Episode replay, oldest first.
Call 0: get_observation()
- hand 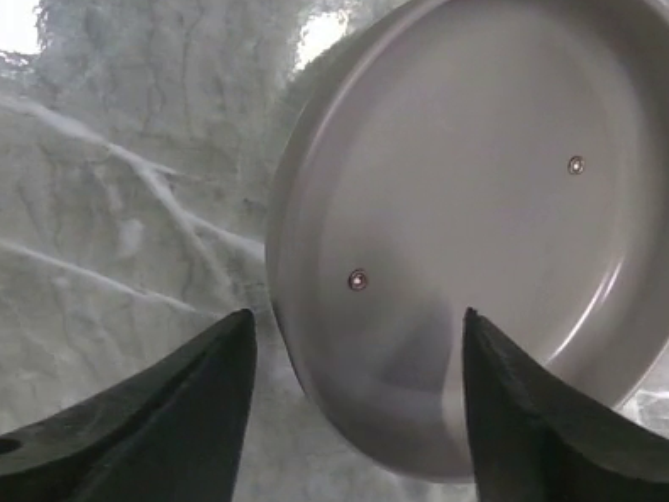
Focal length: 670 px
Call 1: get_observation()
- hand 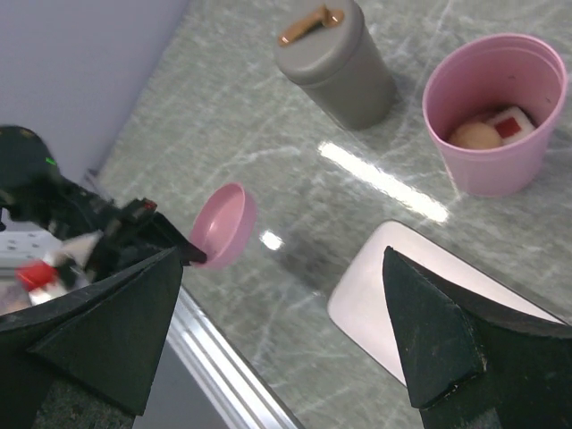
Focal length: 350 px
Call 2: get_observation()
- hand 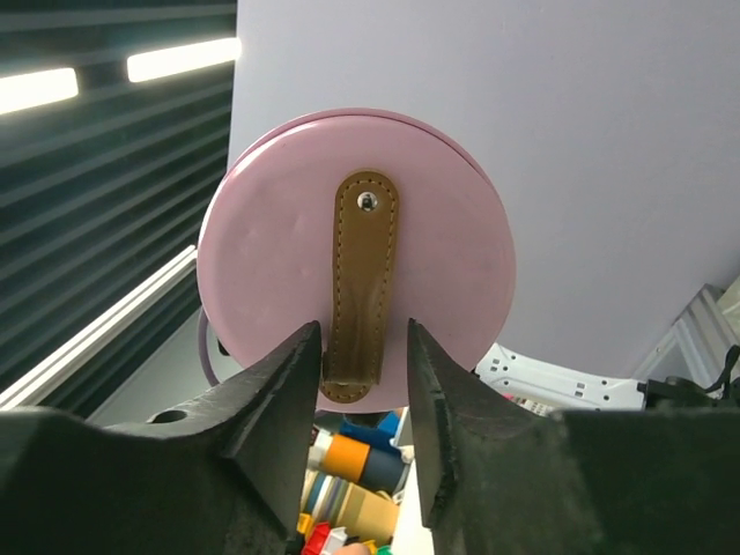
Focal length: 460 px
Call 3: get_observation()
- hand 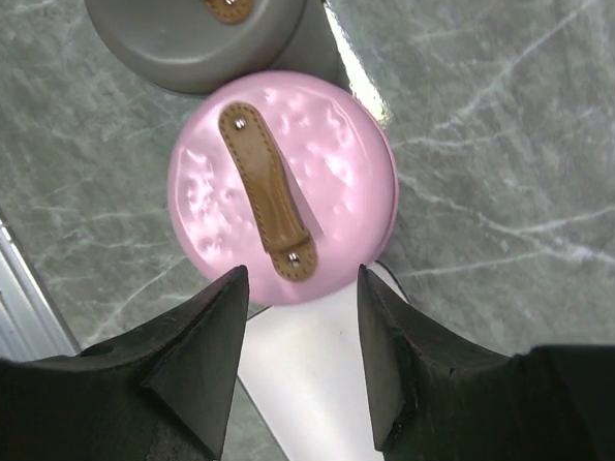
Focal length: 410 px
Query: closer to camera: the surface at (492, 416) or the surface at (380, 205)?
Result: the surface at (492, 416)
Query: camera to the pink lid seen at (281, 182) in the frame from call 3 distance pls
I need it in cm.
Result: 17.3cm
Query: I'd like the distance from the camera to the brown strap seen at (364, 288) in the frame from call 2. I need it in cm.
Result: 14.0cm
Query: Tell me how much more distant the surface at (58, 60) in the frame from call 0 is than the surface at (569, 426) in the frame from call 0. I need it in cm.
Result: 6.5cm
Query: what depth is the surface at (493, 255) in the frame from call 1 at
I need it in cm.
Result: 40.0cm
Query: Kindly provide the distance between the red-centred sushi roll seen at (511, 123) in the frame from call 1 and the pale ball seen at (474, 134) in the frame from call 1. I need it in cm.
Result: 4.6cm
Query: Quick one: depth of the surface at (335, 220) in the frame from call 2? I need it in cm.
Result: 13.3cm
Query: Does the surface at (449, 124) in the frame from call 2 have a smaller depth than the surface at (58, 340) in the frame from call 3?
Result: no
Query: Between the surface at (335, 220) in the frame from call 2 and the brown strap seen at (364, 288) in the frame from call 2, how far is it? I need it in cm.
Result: 2.3cm
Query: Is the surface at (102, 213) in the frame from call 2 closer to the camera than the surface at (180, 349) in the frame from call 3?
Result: no
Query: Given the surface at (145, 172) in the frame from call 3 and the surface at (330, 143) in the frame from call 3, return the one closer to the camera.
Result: the surface at (330, 143) in the frame from call 3
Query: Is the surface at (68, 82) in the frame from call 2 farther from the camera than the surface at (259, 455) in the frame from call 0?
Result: yes
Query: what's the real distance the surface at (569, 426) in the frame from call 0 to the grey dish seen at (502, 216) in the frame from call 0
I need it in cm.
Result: 8.8cm
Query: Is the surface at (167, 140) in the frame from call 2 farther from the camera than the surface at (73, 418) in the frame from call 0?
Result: yes
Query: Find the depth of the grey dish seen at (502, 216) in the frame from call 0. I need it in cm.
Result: 16.4cm
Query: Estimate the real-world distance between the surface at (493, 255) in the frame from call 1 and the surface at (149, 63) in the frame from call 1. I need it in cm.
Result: 80.8cm
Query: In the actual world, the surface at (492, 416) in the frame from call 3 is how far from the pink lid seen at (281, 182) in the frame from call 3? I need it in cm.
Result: 14.1cm
